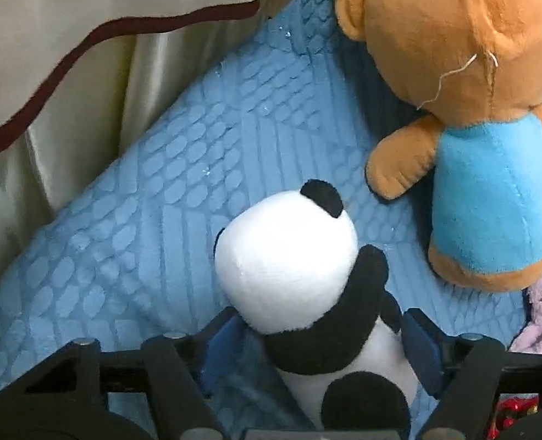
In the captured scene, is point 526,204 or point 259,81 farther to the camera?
point 259,81

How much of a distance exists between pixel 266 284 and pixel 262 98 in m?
0.138

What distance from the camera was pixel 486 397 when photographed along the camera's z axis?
0.068 meters

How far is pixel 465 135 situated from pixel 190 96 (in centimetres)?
14.3

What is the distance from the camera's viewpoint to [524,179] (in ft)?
0.565

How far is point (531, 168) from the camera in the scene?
171 mm

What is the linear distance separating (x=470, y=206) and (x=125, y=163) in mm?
168

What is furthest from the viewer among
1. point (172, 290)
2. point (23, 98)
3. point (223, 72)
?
point (223, 72)

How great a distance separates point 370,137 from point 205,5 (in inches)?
5.20

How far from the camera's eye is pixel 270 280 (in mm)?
123

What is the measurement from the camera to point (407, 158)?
0.219 metres

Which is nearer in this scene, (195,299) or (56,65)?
(56,65)

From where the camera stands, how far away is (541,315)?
25.9cm

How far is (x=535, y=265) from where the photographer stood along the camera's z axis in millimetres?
180

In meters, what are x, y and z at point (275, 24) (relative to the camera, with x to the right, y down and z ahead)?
(0.000, -0.128, 0.249)

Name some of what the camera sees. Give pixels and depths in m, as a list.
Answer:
- small panda plush [292, 260]: 0.123 m
- blue quilted cushion [215, 150]: 0.204 m

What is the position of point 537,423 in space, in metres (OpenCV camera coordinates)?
(0.046, 0.036, 0.055)

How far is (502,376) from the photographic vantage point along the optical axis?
3.20 inches
